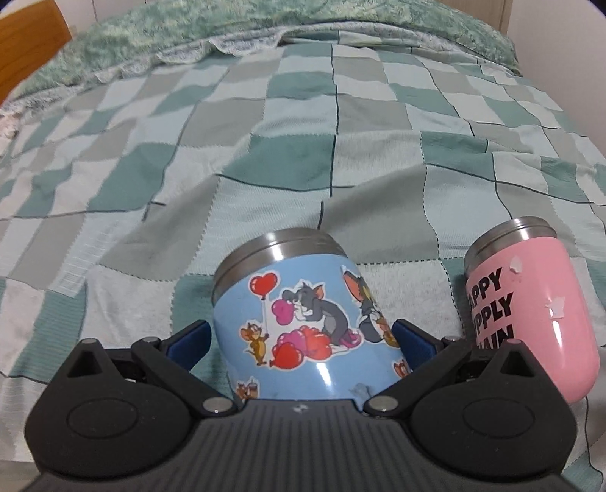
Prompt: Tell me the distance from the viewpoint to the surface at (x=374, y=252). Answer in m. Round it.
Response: 0.21

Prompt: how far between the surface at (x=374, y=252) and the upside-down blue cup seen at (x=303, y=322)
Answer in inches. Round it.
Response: 5

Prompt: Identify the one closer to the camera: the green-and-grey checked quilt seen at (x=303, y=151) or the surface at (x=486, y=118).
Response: green-and-grey checked quilt seen at (x=303, y=151)

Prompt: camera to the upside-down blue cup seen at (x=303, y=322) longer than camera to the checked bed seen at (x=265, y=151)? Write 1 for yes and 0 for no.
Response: 0

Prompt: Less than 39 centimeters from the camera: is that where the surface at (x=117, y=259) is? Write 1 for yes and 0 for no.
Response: 1

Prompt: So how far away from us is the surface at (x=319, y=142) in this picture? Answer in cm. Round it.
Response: 27

